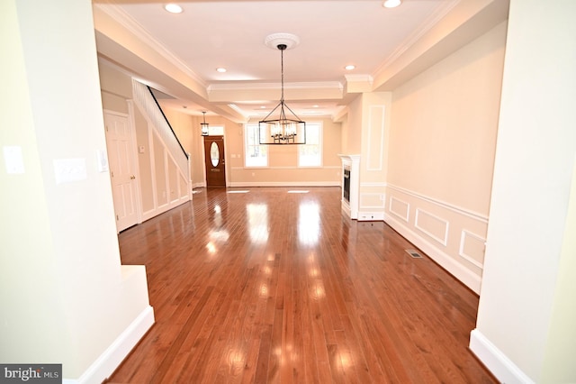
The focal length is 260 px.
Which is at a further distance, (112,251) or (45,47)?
(112,251)

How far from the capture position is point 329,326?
2.07 m

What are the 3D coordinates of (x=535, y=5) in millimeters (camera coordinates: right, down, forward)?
(1297, -976, 1342)

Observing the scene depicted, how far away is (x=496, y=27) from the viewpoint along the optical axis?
2283 millimetres

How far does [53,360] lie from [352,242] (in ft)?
11.5

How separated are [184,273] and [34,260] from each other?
6.00 ft

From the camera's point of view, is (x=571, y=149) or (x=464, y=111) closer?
(x=571, y=149)

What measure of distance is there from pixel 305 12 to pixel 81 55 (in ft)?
6.73

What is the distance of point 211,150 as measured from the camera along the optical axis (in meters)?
10.2

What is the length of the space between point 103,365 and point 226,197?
6617 mm

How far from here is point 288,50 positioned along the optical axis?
3.57 meters

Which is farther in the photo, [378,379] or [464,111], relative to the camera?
[464,111]

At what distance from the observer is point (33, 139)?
1212 millimetres

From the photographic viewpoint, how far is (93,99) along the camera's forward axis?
1.54 meters

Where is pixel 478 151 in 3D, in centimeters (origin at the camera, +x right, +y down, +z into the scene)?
(188, -40, 252)

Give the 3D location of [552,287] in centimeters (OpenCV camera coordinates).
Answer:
(130, 47, 126)

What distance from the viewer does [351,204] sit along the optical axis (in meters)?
5.39

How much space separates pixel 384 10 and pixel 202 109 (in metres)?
6.73

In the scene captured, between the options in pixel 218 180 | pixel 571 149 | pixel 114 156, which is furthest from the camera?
pixel 218 180

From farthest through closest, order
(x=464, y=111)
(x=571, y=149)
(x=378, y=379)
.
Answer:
(x=464, y=111)
(x=378, y=379)
(x=571, y=149)

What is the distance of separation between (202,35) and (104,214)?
249cm

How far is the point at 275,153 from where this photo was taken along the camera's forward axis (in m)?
10.1

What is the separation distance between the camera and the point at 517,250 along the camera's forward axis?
1.46 metres
